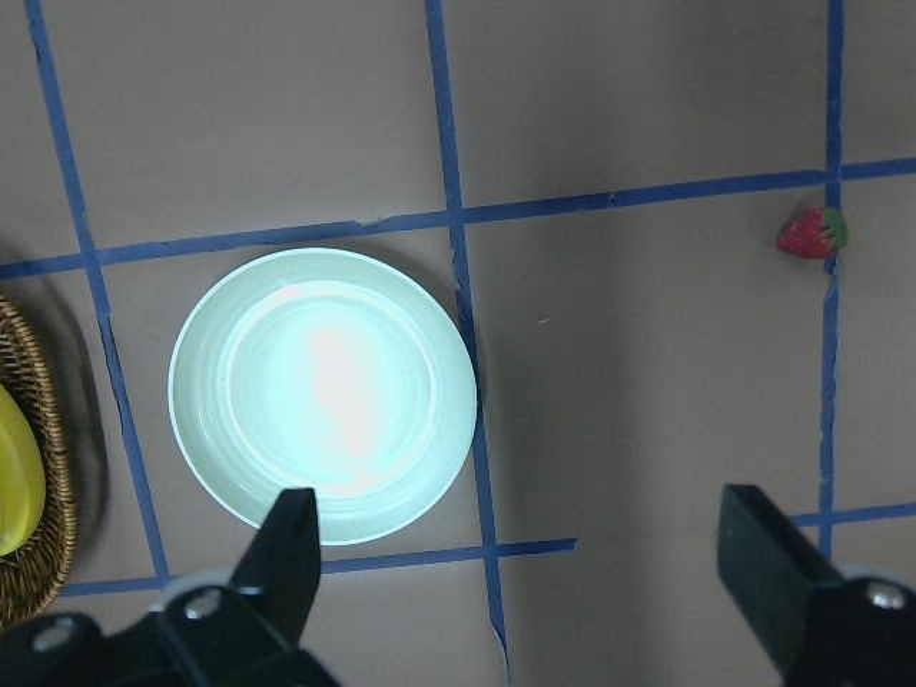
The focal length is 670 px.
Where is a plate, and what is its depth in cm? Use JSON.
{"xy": [322, 372], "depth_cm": 44.3}
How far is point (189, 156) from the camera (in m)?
0.42
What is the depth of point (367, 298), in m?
0.43
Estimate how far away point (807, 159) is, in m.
0.42
